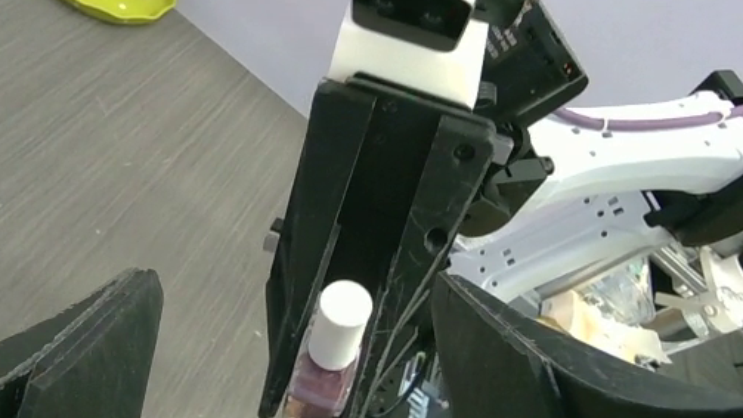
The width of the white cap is 0.6 inches.
